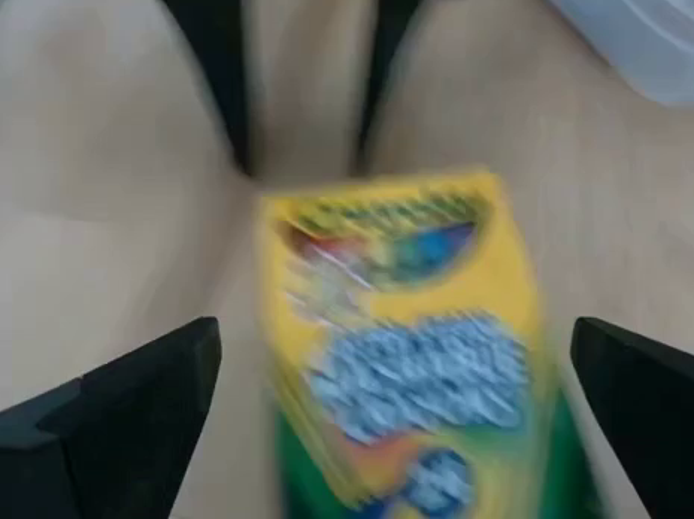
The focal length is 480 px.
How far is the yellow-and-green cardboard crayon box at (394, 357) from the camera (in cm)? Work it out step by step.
Physical size: about 6.9 cm
Edges: (274, 370), (545, 343)
Size in pixels = sqrt((545 - 274)^2 + (370 - 343)^2) = 272 px
Depth = focal length * physical size / size in pixels = 480 * 6.9 / 272 = 12.2 cm
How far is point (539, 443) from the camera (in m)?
0.110
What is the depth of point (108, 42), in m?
0.227
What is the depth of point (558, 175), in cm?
17.7
